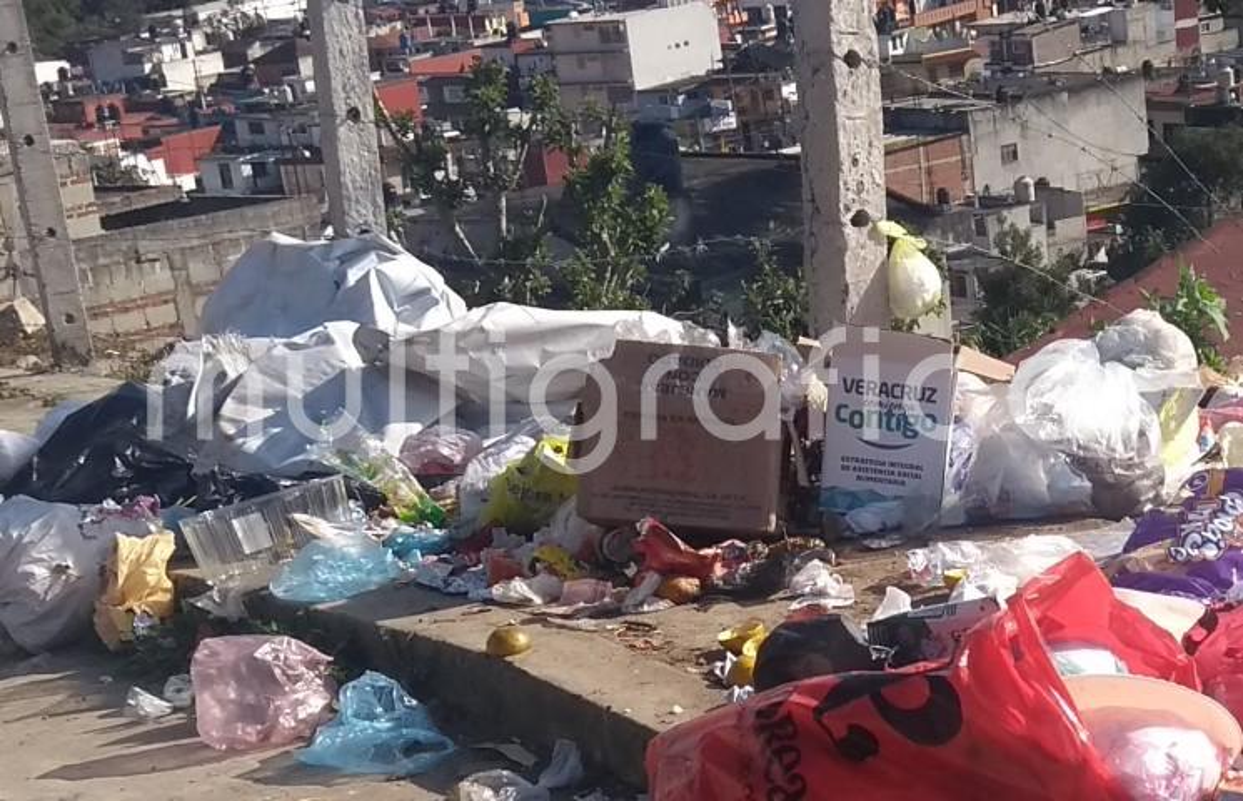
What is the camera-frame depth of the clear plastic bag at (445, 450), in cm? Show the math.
Edges: (401, 449), (481, 449)
Actual size parallel to the image plane ≈ 27.3 cm
Apparent size = 481 - 401 = 80 px
Focal length ≈ 1730 px
Depth = focal length × actual size / apparent size = 1730 × 27.3 / 80 = 590.4 cm
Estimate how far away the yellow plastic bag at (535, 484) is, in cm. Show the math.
Edges: (483, 524), (569, 444)
Actual size parallel to the image plane ≈ 34.4 cm
Apparent size = √((569 - 483)² + (524 - 444)²) = 117 px
Depth = focal length × actual size / apparent size = 1730 × 34.4 / 117 = 508.6 cm
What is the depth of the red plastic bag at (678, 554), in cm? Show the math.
Edges: (636, 526), (722, 568)
Actual size parallel to the image plane ≈ 24.3 cm
Apparent size = √((722 - 636)² + (568 - 526)²) = 96 px
Depth = focal length × actual size / apparent size = 1730 × 24.3 / 96 = 437.9 cm
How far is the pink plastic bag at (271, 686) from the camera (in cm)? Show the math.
Edges: (191, 692), (335, 692)
Actual size parallel to the image plane ≈ 35.5 cm
Apparent size = 335 - 191 = 144 px
Depth = focal length × actual size / apparent size = 1730 × 35.5 / 144 = 426.5 cm
